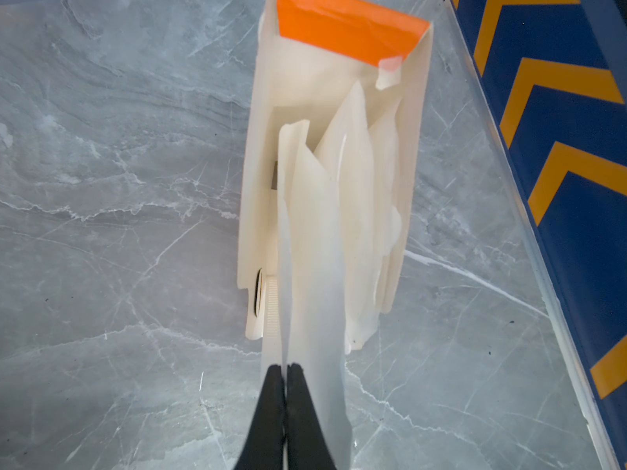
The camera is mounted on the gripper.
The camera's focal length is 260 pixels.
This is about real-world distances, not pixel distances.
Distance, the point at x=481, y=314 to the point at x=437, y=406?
Roughly 3.0 inches.
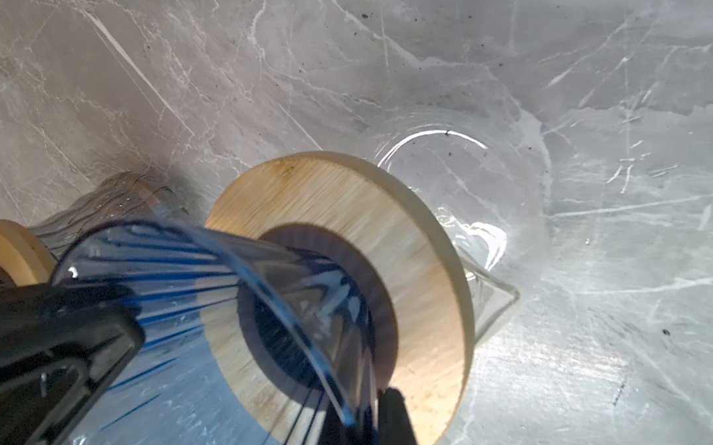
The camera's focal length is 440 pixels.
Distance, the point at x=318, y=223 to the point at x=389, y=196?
Roughly 1.0 inches.
